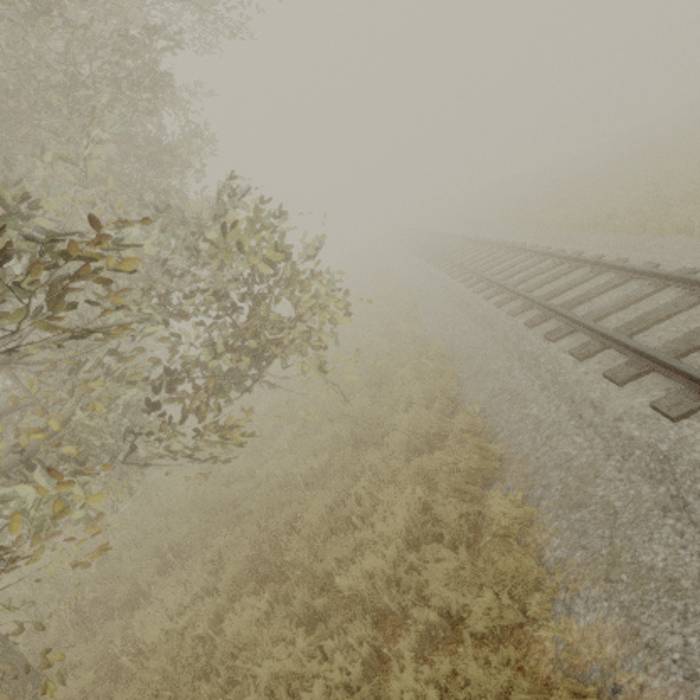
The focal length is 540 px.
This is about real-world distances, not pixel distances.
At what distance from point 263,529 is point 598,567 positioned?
4.62 meters

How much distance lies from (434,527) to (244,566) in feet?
8.65

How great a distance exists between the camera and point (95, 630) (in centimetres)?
830

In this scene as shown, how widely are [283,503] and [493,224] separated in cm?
2149

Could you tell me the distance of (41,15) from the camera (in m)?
6.72

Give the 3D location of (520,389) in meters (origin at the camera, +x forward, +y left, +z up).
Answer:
(7.46, -2.43, -0.53)

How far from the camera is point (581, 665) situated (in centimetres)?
377

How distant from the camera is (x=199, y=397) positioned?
6.82 meters

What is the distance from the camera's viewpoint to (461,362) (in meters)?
9.79

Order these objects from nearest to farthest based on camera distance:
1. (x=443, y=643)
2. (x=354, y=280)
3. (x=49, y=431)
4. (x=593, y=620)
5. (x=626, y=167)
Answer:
(x=593, y=620) → (x=443, y=643) → (x=49, y=431) → (x=626, y=167) → (x=354, y=280)

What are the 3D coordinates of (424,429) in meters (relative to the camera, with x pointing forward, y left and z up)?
(8.33, -1.19, -1.19)

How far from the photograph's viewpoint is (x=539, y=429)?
628 centimetres

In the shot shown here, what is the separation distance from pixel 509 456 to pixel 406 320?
986cm

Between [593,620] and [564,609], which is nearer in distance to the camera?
[593,620]

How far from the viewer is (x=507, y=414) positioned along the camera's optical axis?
23.0 feet

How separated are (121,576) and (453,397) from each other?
18.4 ft

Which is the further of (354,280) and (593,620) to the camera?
(354,280)

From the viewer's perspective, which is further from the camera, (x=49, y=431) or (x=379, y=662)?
(x=49, y=431)

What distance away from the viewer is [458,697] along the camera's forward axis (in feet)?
12.7

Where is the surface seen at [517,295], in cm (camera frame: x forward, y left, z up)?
(1101, -357, 118)

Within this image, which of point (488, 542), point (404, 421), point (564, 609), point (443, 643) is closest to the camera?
point (564, 609)

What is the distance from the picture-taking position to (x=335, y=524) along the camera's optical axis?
24.8 ft

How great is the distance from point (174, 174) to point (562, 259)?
8.64 meters
